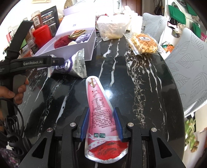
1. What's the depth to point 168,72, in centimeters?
17.2 cm
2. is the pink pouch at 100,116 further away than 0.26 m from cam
nope
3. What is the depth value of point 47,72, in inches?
8.4 in
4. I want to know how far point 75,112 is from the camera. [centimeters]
13.3 cm
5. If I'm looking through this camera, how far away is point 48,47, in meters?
0.276 m
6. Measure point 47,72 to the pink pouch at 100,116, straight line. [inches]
8.8 in
